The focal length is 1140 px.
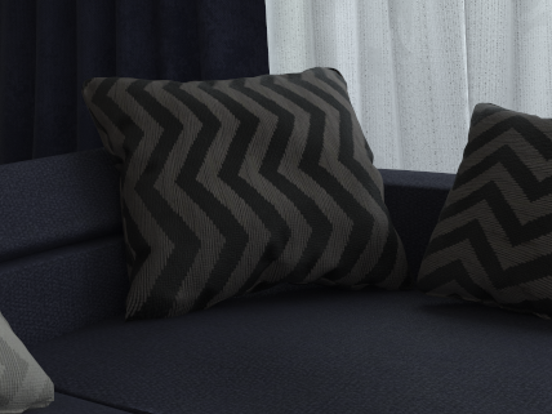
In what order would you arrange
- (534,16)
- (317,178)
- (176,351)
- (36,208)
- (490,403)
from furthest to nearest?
(534,16) > (317,178) > (36,208) > (176,351) > (490,403)

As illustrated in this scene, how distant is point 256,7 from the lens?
323 centimetres

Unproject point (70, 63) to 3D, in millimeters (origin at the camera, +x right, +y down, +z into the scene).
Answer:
(-681, -468, 3727)

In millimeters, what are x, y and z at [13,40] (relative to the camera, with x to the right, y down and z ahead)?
(-894, -559, 3802)

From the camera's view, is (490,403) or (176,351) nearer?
(490,403)

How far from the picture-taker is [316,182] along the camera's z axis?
7.27 ft

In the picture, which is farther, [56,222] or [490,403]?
[56,222]

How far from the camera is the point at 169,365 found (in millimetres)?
1849

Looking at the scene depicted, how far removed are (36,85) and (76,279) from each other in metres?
1.76

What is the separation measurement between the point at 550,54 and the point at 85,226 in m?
1.31

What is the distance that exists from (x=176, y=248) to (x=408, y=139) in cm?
112

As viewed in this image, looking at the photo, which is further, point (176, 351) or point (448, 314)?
point (448, 314)

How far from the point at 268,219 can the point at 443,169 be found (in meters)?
1.02

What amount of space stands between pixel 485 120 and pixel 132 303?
749 millimetres

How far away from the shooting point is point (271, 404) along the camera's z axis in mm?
1688

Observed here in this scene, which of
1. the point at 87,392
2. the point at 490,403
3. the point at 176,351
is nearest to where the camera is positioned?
the point at 490,403

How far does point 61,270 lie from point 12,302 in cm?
12

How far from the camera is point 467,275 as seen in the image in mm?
2076

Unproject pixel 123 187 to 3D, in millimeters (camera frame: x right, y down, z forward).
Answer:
(-291, -36, 2177)

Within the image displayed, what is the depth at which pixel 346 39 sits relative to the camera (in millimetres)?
3171

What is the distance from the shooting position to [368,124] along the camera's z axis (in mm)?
3128

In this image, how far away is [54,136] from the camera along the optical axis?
376 centimetres

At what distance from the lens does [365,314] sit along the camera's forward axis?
208 cm
